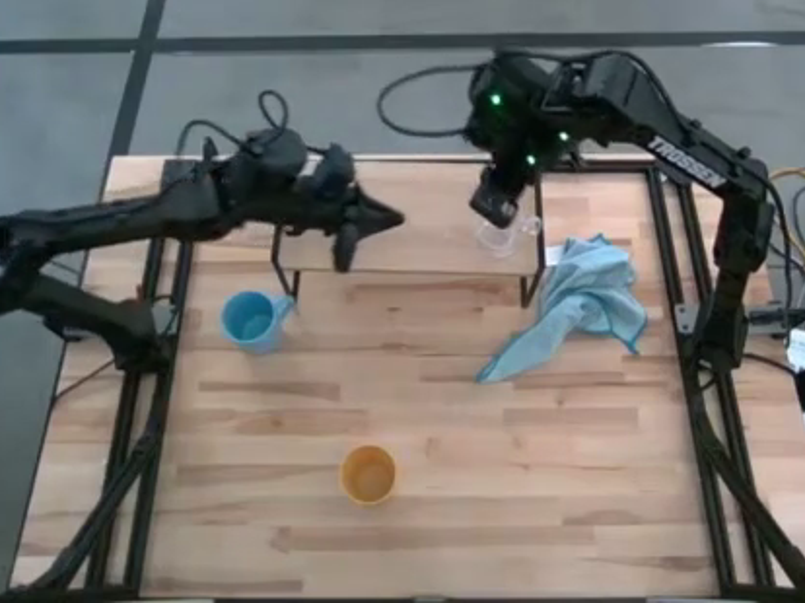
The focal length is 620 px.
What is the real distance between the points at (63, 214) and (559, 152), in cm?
55.1
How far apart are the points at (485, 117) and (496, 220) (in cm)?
12.2
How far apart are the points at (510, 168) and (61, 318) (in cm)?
60.1
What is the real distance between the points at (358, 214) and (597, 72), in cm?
32.7
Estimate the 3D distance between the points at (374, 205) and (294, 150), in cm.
15.1
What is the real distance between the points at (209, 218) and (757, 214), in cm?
60.1
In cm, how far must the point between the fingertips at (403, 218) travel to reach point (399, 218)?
1.1
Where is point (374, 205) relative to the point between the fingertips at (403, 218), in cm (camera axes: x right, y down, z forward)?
-3.8, -1.7, -1.6
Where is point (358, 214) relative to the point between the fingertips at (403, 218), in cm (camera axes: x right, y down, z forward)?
-5.5, -0.2, -5.7
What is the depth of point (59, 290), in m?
0.777
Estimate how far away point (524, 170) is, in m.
0.736
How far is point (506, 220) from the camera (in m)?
0.720
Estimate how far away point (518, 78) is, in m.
0.641
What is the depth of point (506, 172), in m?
0.752
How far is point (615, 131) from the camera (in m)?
0.623
